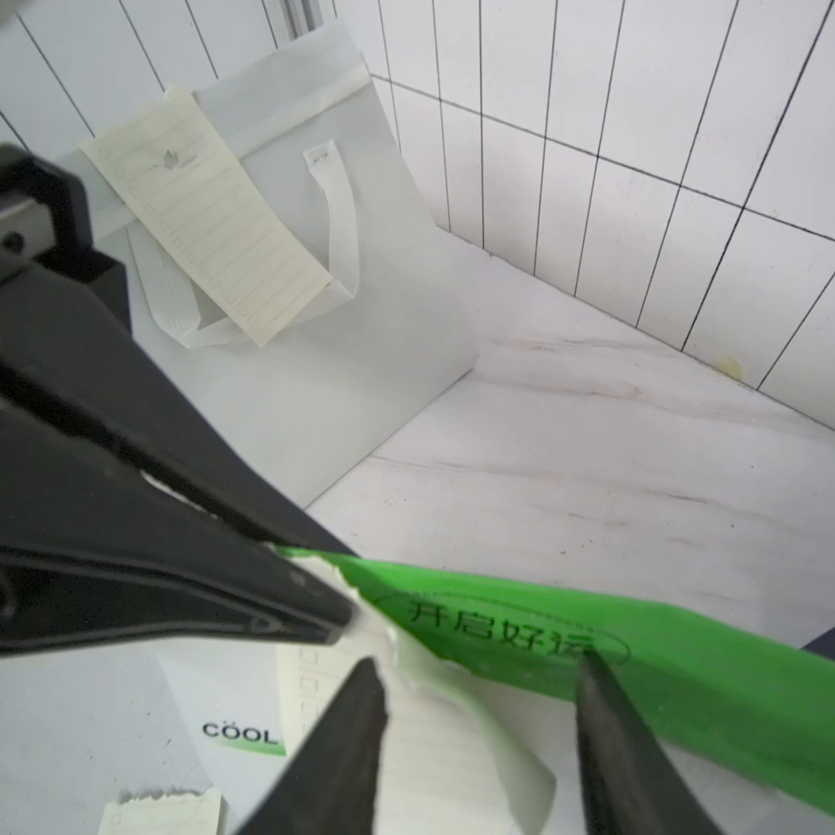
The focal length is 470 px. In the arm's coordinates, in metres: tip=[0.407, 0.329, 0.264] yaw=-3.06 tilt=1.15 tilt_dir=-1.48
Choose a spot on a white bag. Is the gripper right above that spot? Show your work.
White bag: pixel (391, 325)
Where the gripper would land: (478, 694)
Gap right in the picture ~ -0.076 m
Gap up in the picture ~ 0.277 m
Picture right, in the arm's axes = (cos(yaw), sin(yaw)) = (cos(-3.06), sin(-3.06)) = (-0.997, -0.082)
Picture up, in the arm's axes = (-sin(yaw), cos(yaw)) = (0.082, -0.997)
Move = gap right * picture right + gap up * picture up = -0.076 * (-0.997, -0.082) + 0.277 * (0.082, -0.997) = (0.098, -0.270) m
New position = tip + move = (0.407, 0.329) + (0.098, -0.270) = (0.505, 0.059) m
Distance to move = sqrt(0.098**2 + (-0.270)**2) = 0.287 m
Lined up (within 0.02 m)? 0.287 >= 0.02, so no
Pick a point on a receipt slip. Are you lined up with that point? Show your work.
Receipt slip: pixel (208, 223)
Where the gripper would land: (478, 694)
Gap right in the picture ~ -0.169 m
Gap up in the picture ~ 0.246 m
Picture right, in the arm's axes = (cos(yaw), sin(yaw)) = (cos(-3.06), sin(-3.06)) = (-0.997, -0.082)
Picture up, in the arm's axes = (-sin(yaw), cos(yaw)) = (0.082, -0.997)
Move = gap right * picture right + gap up * picture up = -0.169 * (-0.997, -0.082) + 0.246 * (0.082, -0.997) = (0.189, -0.231) m
New position = tip + move = (0.407, 0.329) + (0.189, -0.231) = (0.596, 0.098) m
Distance to move = sqrt(0.189**2 + (-0.231)**2) = 0.298 m
Lined up (within 0.02 m)? 0.298 >= 0.02, so no
